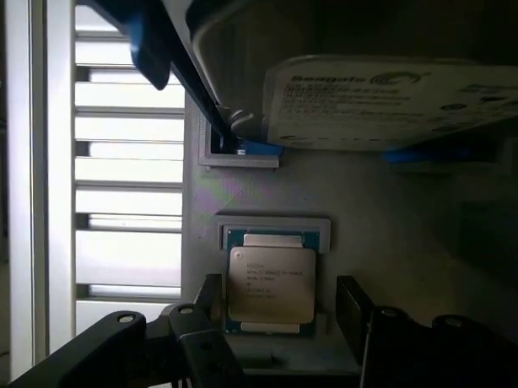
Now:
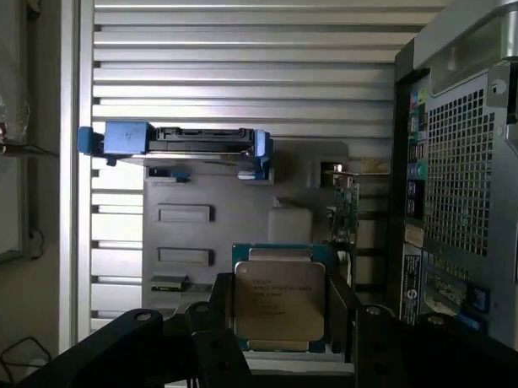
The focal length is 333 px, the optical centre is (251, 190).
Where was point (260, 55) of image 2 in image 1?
out of view
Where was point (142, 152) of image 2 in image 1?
out of view
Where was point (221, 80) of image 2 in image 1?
out of view
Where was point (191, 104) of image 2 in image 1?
hidden
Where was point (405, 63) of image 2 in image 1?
out of view
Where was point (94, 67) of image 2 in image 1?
out of view
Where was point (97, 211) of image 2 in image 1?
[87, 225]
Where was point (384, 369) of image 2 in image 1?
on the gripper
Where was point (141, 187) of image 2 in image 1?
[177, 179]
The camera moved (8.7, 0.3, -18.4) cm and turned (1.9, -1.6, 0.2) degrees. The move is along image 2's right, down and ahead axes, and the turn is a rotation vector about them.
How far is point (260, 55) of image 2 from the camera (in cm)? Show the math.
Match in image 1: out of view, so can't triangulate
Depth by eye ≈ 35.7 cm
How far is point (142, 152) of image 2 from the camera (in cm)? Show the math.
Match in image 1: out of view, so can't triangulate
Depth by eye ≈ 20.1 cm
